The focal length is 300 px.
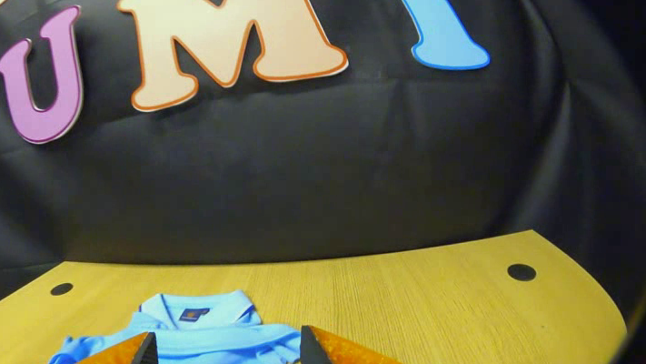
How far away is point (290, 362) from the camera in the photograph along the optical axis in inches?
10.35

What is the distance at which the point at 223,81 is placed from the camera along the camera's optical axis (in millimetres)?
419

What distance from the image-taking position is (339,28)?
42.7cm

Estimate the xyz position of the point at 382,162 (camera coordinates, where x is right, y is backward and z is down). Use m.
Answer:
(0.099, -0.476, -0.037)

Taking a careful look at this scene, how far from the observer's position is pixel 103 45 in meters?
0.364

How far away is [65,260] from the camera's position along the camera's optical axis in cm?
47.6

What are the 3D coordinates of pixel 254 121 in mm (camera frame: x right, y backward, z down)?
(-102, -440, -109)

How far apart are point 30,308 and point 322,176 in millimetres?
629

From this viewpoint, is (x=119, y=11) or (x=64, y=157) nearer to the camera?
(x=119, y=11)

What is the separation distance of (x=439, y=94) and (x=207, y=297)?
539 mm

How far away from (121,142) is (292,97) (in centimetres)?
30.8

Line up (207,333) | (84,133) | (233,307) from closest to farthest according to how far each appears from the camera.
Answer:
1. (207,333)
2. (233,307)
3. (84,133)

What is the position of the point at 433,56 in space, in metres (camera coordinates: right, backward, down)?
(0.217, -0.448, -0.248)

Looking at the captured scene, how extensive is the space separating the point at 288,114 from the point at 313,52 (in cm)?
12.6

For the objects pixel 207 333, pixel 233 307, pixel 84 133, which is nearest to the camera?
pixel 207 333

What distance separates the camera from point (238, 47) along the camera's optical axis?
41.3 cm

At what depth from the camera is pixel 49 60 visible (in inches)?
13.29

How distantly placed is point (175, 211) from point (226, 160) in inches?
5.70

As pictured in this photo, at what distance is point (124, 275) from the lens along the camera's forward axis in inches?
17.78

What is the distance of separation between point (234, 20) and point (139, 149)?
12.04 inches

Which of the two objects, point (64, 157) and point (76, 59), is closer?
point (76, 59)

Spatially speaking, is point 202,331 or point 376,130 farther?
point 376,130

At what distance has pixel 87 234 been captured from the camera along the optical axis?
1.496 ft
